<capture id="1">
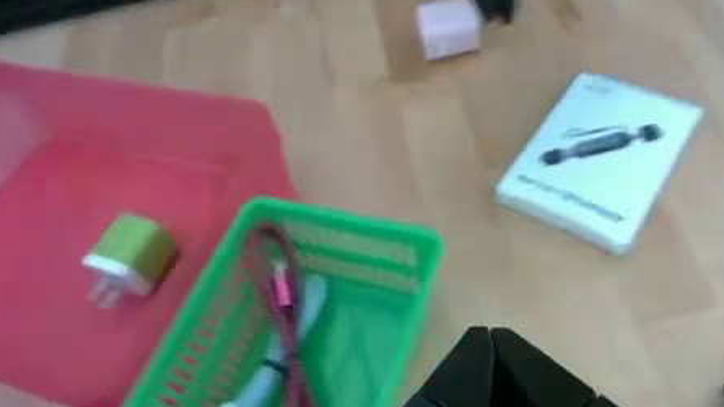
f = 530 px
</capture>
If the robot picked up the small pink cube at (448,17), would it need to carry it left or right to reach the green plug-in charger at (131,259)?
Left.

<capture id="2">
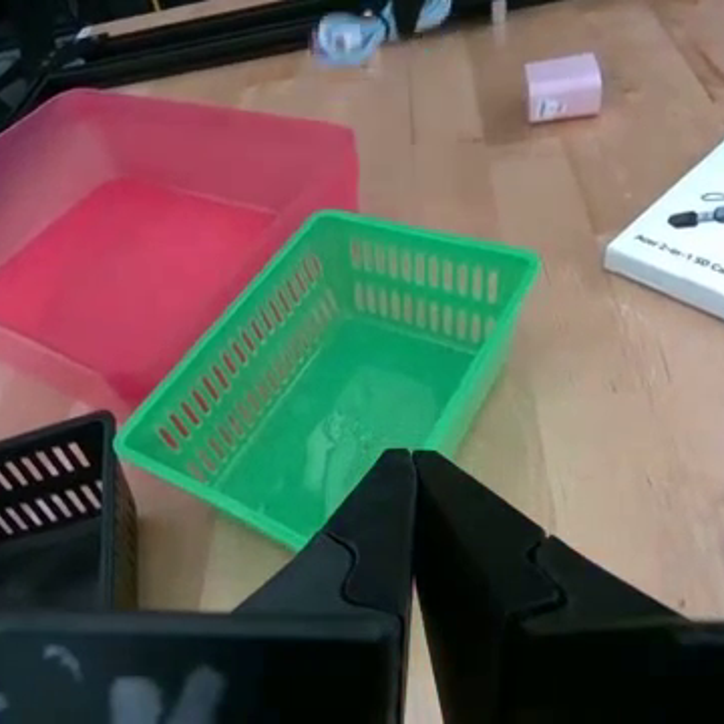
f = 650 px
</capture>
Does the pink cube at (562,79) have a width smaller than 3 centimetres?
Nope.

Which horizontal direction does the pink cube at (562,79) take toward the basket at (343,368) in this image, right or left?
Left.

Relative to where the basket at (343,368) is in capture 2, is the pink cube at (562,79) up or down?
Up.

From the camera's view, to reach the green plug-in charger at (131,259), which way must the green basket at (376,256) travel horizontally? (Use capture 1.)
Left.

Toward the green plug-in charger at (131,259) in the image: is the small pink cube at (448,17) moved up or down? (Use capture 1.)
Down.

